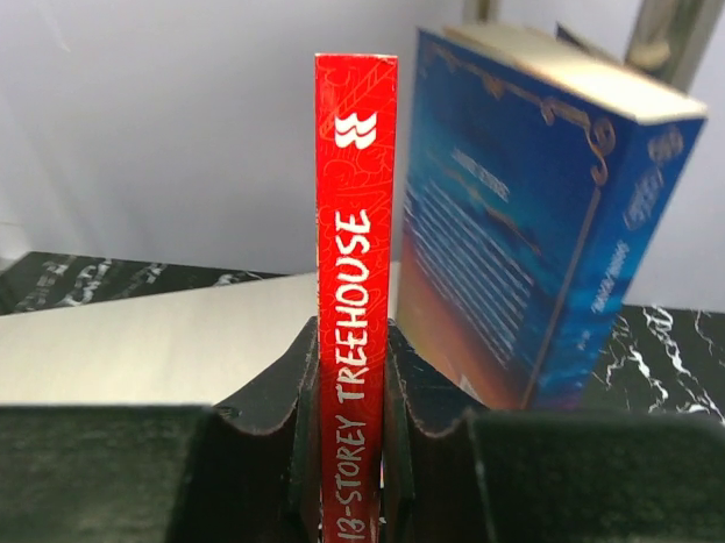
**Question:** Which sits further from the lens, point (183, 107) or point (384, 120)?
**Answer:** Point (183, 107).

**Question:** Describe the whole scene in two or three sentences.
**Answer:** A dark gripper holds a thin red book upright, with its spine facing the camera. Behind it, a thick blue book stands on end near a pale flat surface. Black surface with white marbling shows at both sides, and a plain light grey backdrop fills the rear.

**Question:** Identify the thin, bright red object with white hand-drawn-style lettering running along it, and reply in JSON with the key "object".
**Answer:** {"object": "book"}

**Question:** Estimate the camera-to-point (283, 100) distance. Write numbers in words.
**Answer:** Three hundred ninety-one millimetres.

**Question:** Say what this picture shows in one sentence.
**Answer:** A robot gripper is holding a red book by its sides, with a thick blue book standing behind it against a pale grey background.

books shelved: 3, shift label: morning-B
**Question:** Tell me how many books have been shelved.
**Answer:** 3 books

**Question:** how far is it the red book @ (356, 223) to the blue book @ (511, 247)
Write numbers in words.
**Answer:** One hundred ten millimetres.

